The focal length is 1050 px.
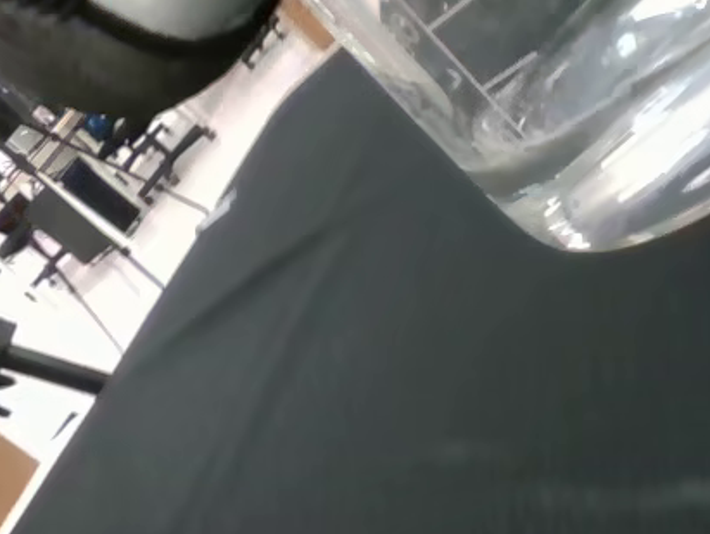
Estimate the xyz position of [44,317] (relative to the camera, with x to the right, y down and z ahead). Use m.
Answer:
(-1.387, 0.226, 4.735)

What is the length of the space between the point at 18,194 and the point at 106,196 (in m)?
0.462

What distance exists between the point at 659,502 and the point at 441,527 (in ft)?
0.232

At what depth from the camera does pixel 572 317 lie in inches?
11.80

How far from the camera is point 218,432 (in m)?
0.455

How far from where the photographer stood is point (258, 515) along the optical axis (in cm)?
36.6

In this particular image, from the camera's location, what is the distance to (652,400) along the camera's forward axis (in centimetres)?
24.7

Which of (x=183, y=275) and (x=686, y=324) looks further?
(x=183, y=275)

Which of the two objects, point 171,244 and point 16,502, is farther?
point 171,244

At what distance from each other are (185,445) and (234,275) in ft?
0.553

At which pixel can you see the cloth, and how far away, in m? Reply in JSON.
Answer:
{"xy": [412, 507], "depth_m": 0.294}

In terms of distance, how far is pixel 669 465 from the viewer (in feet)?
0.744

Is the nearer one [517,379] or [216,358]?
[517,379]

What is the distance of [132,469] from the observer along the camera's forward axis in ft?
1.682

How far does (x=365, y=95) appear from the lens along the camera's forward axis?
691mm

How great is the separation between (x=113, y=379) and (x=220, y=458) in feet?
0.858

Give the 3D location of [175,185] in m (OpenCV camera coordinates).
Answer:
(-0.766, -0.346, 4.536)

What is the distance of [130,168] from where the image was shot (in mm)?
4527
